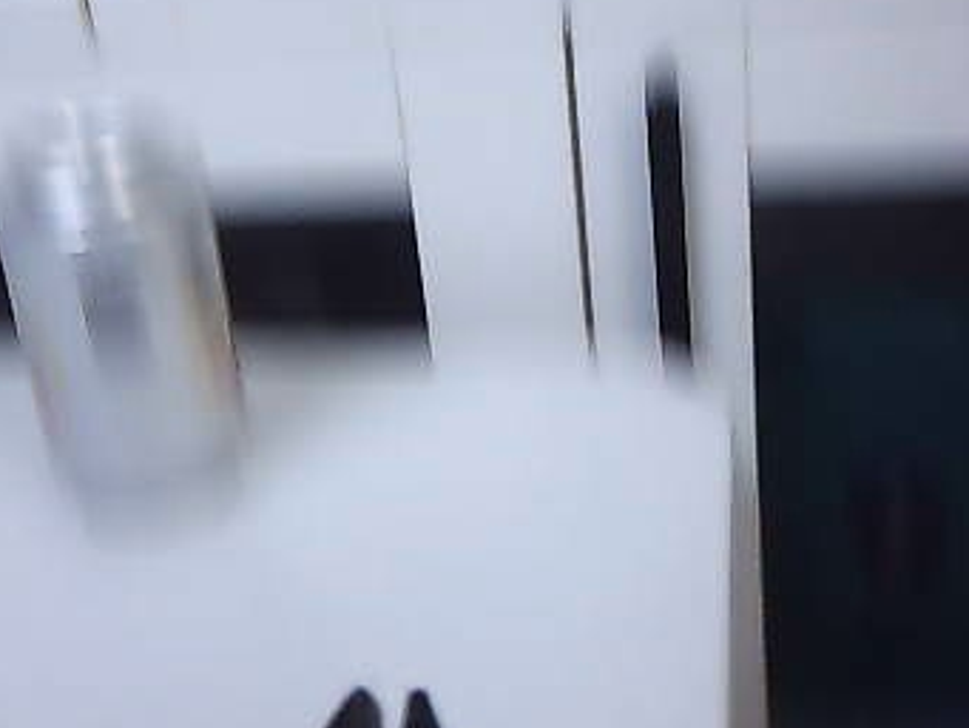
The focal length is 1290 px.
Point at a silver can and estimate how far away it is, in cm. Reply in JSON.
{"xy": [120, 308], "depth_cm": 39.5}
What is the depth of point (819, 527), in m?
0.597
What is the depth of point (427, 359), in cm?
50.7
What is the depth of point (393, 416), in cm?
47.0
